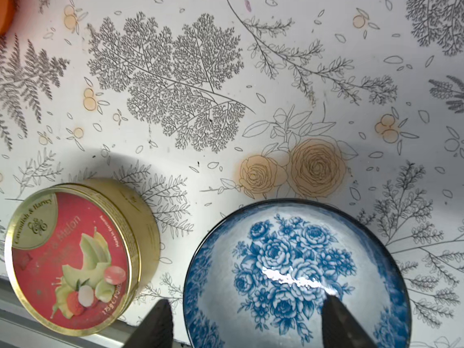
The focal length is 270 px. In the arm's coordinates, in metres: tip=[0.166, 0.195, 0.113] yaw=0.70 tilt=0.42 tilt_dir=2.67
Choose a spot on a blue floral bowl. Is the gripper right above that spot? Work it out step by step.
Blue floral bowl: at (288, 250)
Spot straight below the gripper: (269, 227)
Offset right in the image: about 0.012 m
Offset up in the image: about -0.017 m
Image right, in the arm's axes = (cos(yaw), sin(yaw)) = (cos(0.70), sin(0.70)) = (0.765, 0.644)
Image up, in the arm's axes = (-sin(yaw), cos(yaw)) = (-0.644, 0.765)
Move = offset right * image right + offset up * image up = 0.012 * (0.765, 0.644) + (-0.017) * (-0.644, 0.765) = (0.020, -0.005) m
Target = tip + move = (0.166, 0.195) + (0.020, -0.005) = (0.186, 0.190) m
Length of the move = sqrt(0.020^2 + (-0.005)^2) = 0.021 m
Lined up (within 0.02 m)? 0.021 >= 0.02, so no
